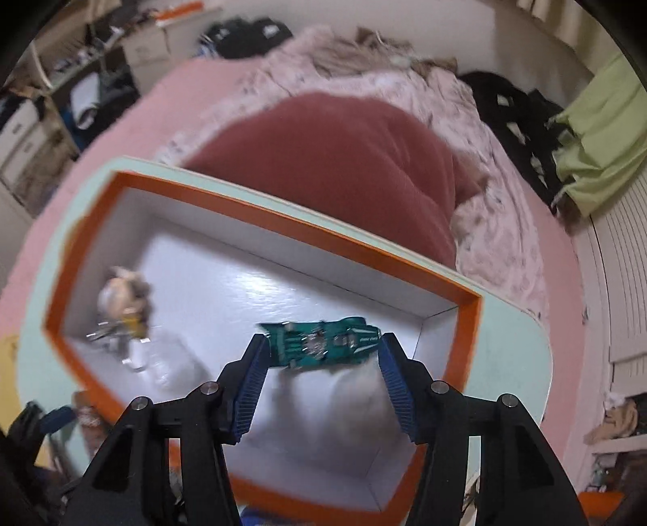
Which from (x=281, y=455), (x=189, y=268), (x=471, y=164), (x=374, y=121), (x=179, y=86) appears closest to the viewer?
(x=281, y=455)

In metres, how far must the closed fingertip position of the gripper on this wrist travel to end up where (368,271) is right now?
0.05

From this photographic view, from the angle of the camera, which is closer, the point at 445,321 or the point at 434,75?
the point at 445,321

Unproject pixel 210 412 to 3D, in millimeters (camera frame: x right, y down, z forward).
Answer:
(-35, 43, 64)

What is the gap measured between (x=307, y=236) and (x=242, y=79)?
3.027 feet

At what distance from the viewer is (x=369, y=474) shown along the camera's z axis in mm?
140

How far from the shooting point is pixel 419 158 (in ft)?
0.78

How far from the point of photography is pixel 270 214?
0.13 meters

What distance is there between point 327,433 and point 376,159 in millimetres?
226

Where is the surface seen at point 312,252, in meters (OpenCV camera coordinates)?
(-0.006, -0.013, 0.149)

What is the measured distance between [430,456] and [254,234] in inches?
5.84

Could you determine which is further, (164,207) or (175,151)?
(175,151)

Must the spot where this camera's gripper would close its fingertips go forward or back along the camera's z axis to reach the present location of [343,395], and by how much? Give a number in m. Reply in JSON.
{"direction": "forward", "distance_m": 0.030}

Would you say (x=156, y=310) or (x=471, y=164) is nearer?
(x=156, y=310)

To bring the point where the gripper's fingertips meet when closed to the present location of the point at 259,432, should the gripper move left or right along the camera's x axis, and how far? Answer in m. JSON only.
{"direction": "left", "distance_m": 0.046}

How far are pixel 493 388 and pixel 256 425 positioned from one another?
193mm

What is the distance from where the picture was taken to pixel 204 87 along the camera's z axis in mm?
650

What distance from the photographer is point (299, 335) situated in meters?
0.15

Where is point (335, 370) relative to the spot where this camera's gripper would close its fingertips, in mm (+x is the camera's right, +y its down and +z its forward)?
(8, 30, 35)

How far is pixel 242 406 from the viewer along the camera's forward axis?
7.2 centimetres

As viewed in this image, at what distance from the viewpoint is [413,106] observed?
0.35 meters

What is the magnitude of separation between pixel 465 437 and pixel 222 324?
0.16m

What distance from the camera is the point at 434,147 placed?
0.24 metres

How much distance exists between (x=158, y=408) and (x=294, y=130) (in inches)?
8.80

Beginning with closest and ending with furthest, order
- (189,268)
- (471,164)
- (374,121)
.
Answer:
(189,268)
(374,121)
(471,164)

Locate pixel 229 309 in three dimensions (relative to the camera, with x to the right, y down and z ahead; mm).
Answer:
(-68, 25, 171)

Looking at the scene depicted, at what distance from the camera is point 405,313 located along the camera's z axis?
17.7cm
